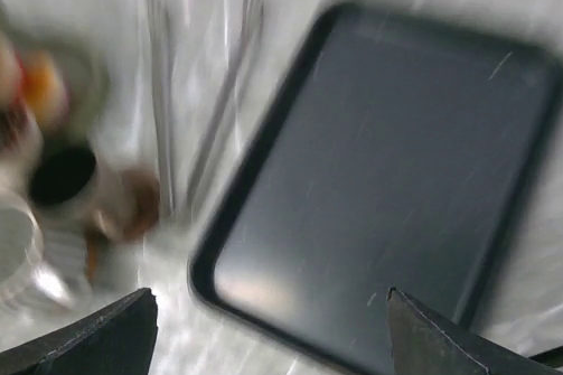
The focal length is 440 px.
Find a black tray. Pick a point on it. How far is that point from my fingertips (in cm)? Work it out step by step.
Where the fingertips would meet: pixel (270, 300), depth ≈ 14.9 cm
Black tray: pixel (336, 214), depth ≈ 39.9 cm
Forward = object depth - fingertip depth = 39.9 - 14.9 = 25.0 cm
Right of the fingertips ≈ 5.1 cm
Down from the fingertips ≈ -4.6 cm
Straight-line distance = √(forward² + right² + down²) = √(25.0² + 5.1² + (-4.6)²) = 25.9 cm
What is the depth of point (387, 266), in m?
0.380
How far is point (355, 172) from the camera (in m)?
0.406
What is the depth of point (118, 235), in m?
0.354
